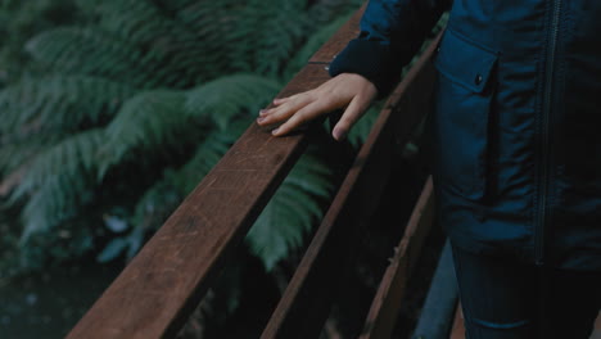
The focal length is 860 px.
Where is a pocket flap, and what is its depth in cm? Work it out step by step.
Position in the image: (465, 62)
Edges: (441, 44), (488, 78)
Apparent size = sqrt((488 - 441)^2 + (78 - 44)^2) = 58 px
Actual size ≈ 7.8 cm
Distance from the camera = focal length * actual size / apparent size = 860 * 7.8 / 58 = 115.7 cm
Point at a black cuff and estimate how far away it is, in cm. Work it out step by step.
Position in the image: (369, 63)
Edges: (338, 54), (400, 73)
Apparent size = sqrt((400 - 338)^2 + (73 - 54)^2) = 65 px
Actual size ≈ 9.1 cm
Distance from the camera = focal length * actual size / apparent size = 860 * 9.1 / 65 = 120.4 cm
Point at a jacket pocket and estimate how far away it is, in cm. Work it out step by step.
Position in the image: (462, 114)
Edges: (462, 37), (462, 195)
Apparent size = 195 - 37 = 158 px
Actual size ≈ 21.3 cm
Distance from the camera = focal length * actual size / apparent size = 860 * 21.3 / 158 = 115.9 cm
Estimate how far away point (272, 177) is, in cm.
109.7
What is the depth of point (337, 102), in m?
1.198
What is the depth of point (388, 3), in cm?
121.1
